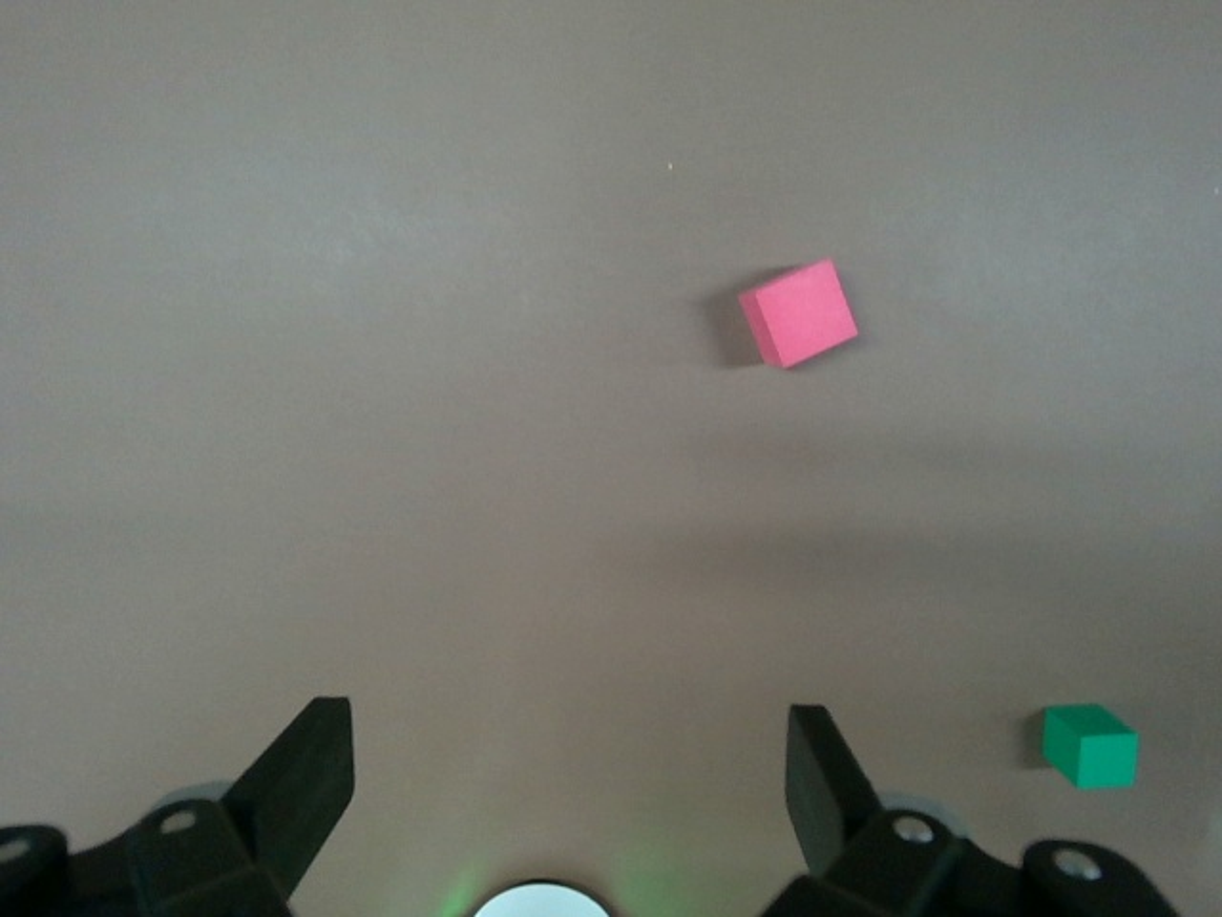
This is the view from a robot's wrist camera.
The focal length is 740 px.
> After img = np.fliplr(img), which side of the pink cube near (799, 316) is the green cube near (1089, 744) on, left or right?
left
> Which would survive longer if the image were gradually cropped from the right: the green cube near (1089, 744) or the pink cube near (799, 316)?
the pink cube
